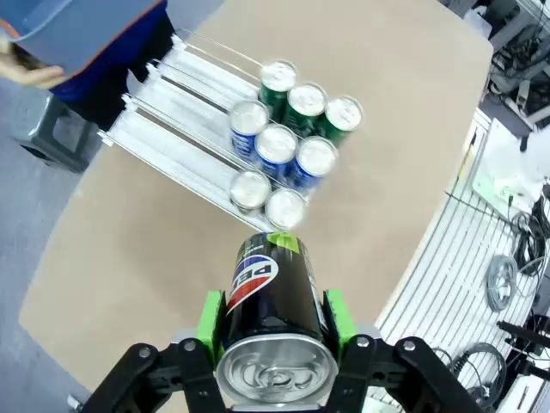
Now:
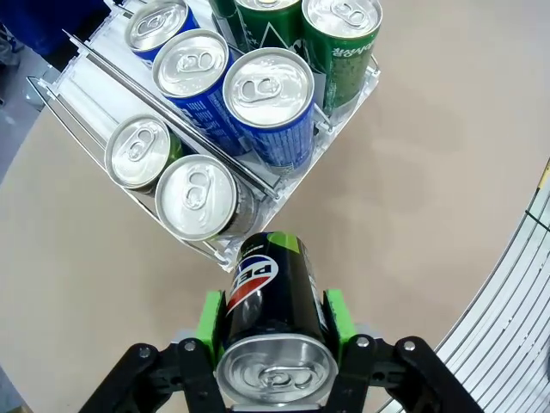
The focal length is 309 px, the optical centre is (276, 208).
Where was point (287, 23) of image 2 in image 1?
[315, 117]
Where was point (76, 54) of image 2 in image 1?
[125, 109]
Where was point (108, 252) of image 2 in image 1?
[188, 255]
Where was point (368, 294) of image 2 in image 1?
[357, 253]
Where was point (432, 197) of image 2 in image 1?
[385, 194]
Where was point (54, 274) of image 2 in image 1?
[137, 280]
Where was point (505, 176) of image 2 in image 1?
[428, 177]
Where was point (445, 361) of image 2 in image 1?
[409, 300]
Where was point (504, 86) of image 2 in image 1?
[426, 120]
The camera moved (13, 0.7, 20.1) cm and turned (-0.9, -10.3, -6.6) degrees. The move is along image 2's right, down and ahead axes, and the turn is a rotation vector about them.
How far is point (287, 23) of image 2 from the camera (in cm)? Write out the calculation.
Match in image 1: (315, 117)
Lens distortion: too large to triangulate
Depth ≈ 18.5 cm
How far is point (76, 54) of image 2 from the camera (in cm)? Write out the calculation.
Match in image 1: (125, 109)
Lens distortion: too large to triangulate
Depth ≈ 34.9 cm
